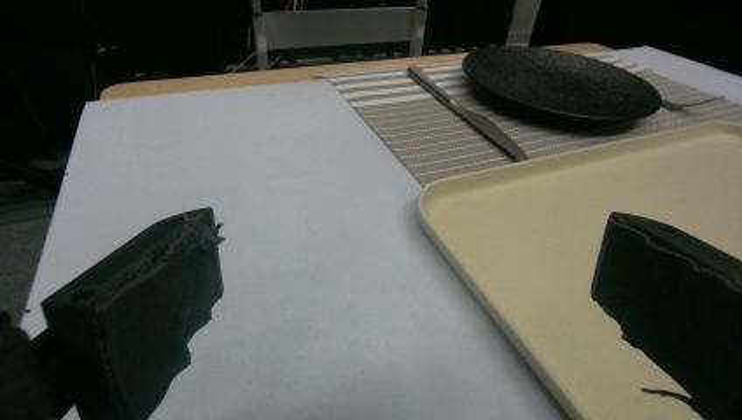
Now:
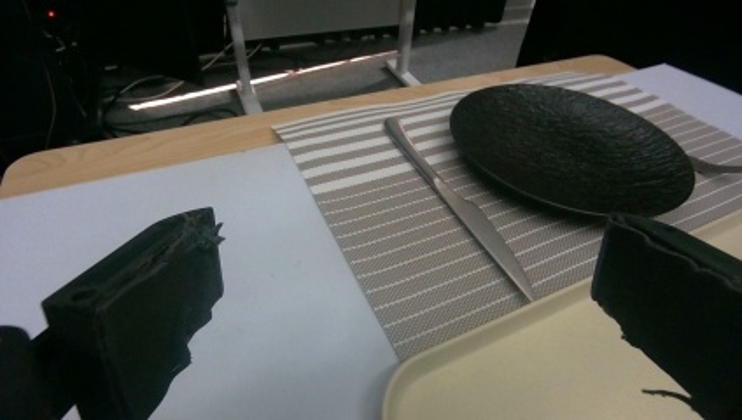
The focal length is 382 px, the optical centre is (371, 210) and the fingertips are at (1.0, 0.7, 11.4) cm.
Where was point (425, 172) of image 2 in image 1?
[443, 97]
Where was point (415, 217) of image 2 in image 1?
[436, 122]
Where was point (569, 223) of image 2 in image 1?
[560, 131]
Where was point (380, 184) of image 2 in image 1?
[407, 104]
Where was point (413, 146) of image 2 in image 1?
[433, 82]
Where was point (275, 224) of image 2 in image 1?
[325, 122]
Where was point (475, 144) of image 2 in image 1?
[484, 79]
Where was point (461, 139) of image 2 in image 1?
[472, 76]
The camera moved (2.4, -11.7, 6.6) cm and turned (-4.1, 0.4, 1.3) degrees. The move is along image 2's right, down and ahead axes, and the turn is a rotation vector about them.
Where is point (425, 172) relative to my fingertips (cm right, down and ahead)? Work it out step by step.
Same point in image 1: (443, 97)
Lens distortion: small
Without the rotation = (443, 97) rotated by (4.1, -0.4, -1.3) degrees = (439, 65)
Parallax in y = 65 - 172 = -107 px
Pixels from centre = 65 - 210 = -145 px
Depth = (focal length × move down - pixels from centre × move ahead) / parallax = (382 × (-11.7) - (-145) × 6.6) / (-107) = (-4469.4 - (-957)) / (-107) = -3512.4 / (-107) = 32.8 cm
Right of the camera = (x - centre x) × depth / focal length = (425 - 371) × 32.8 / 382 = 4.6 cm
Down from the camera = (y - centre y) × depth / focal length = (172 - 210) × 32.8 / 382 = -3.3 cm
Offset = (right, down, depth) - fingertips = (4.6, -3.3, 32.8) - (1.0, 0.7, 11.4) = (3.6, -4.0, 21.4) cm
Would the fingertips close on that exact spot? no
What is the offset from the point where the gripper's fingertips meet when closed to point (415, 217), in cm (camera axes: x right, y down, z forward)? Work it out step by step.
Same point in image 1: (436, 122)
Lens distortion: small
Without the rotation = (436, 122) rotated by (4.1, -0.4, -1.3) degrees = (432, 91)
Parallax in y = 91 - 217 = -126 px
Pixels from centre = 91 - 210 = -119 px
Depth = (focal length × move down - pixels from centre × move ahead) / parallax = (382 × (-11.7) - (-119) × 6.6) / (-126) = (-4469.4 - (-785.4)) / (-126) = -3684 / (-126) = 29.2 cm
Right of the camera = (x - centre x) × depth / focal length = (415 - 371) × 29.2 / 382 = 3.4 cm
Down from the camera = (y - centre y) × depth / focal length = (217 - 210) × 29.2 / 382 = 0.5 cm
Offset = (right, down, depth) - fingertips = (3.4, 0.5, 29.2) - (1.0, 0.7, 11.4) = (2.4, -0.2, 17.8) cm
Would the fingertips close on that exact spot? no
